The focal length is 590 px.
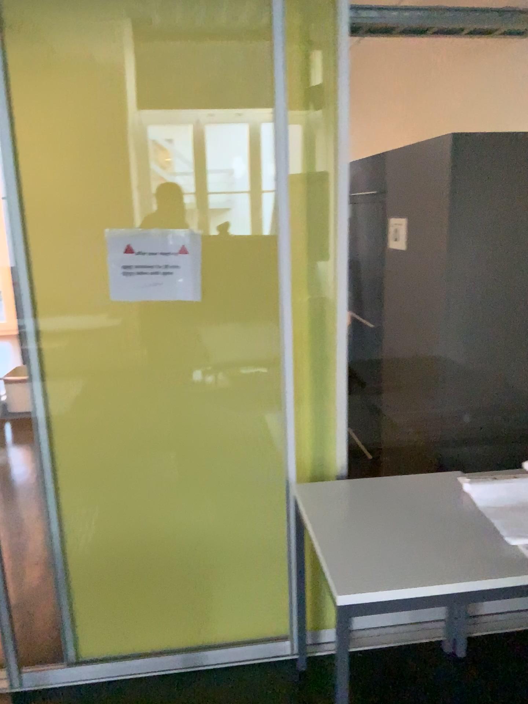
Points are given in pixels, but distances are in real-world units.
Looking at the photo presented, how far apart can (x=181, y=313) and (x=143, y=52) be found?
79cm

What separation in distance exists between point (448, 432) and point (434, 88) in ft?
7.42

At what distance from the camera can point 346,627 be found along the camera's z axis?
1.78 metres

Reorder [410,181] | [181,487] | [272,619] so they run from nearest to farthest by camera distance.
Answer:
[181,487]
[272,619]
[410,181]

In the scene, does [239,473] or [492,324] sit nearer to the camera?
[239,473]

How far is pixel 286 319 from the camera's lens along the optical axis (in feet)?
6.33

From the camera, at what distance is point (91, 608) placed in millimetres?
2131

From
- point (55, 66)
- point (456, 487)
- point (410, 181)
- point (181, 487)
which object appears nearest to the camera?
point (55, 66)

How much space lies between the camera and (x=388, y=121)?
14.0 ft

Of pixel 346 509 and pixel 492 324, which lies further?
pixel 492 324

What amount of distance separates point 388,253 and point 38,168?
63.1 inches

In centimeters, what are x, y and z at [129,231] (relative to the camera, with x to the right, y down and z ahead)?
(-42, -36, 185)

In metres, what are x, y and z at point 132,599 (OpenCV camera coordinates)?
(-0.48, 0.93, 2.15)

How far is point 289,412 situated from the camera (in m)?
2.01

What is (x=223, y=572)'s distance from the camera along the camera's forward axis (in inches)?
85.6

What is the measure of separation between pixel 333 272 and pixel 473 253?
598mm

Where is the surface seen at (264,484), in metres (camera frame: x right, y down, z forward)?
(0.00, 0.50, 2.12)

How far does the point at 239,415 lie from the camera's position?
2041mm

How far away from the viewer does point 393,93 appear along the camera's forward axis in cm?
422

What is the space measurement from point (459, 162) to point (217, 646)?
6.59 ft

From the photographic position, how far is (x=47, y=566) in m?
2.68

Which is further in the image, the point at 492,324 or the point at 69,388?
the point at 492,324

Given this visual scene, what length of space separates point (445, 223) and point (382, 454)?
1.26 metres
